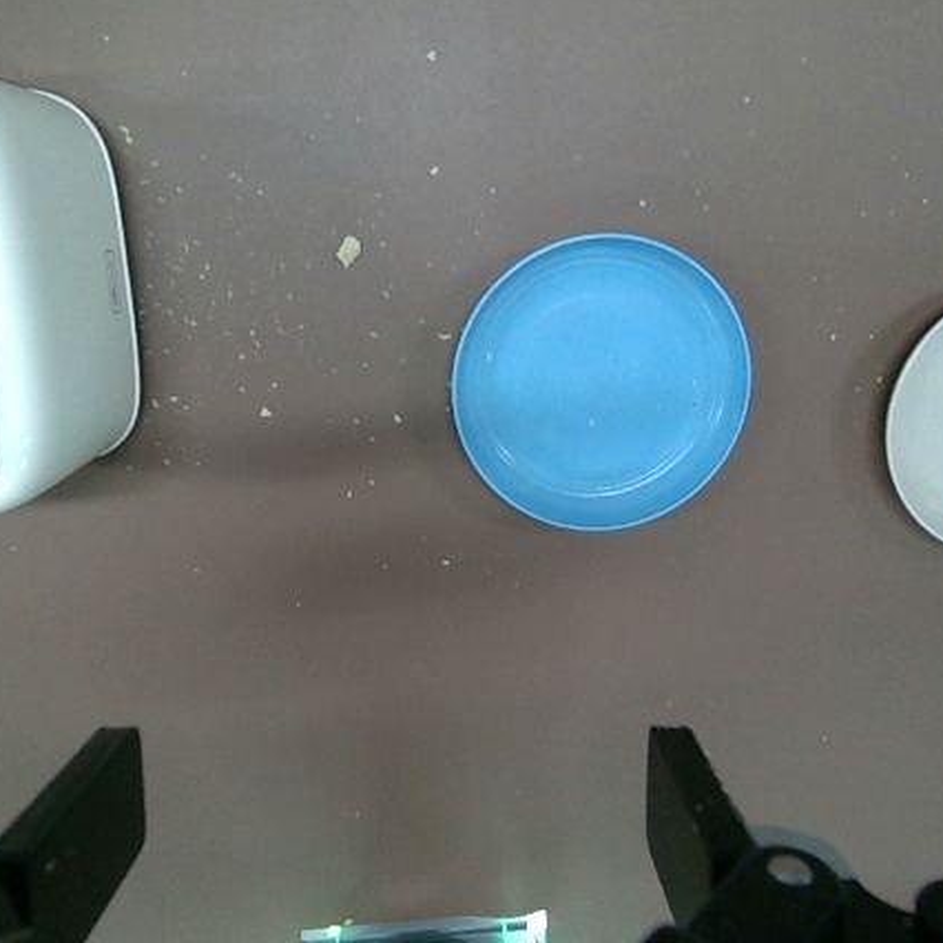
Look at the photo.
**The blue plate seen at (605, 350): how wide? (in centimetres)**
19.9 centimetres

